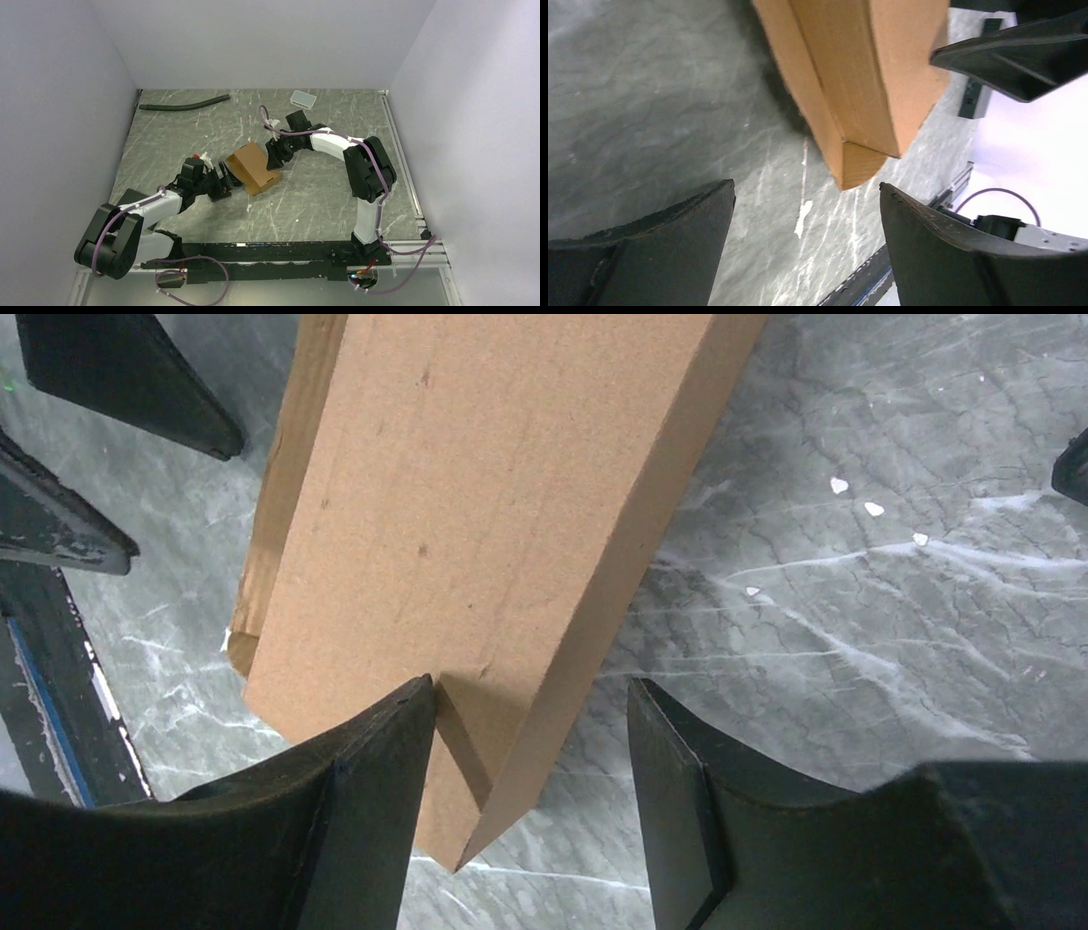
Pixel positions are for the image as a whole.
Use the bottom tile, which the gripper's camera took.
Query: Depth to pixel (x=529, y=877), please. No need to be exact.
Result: 0.21 m
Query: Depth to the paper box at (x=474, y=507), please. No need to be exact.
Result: 0.14 m
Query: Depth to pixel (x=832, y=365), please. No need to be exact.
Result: 0.14 m
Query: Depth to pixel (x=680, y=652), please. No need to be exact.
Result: 0.17 m
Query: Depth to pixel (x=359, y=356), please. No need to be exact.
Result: 0.14 m
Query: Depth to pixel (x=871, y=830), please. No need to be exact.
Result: 0.04 m
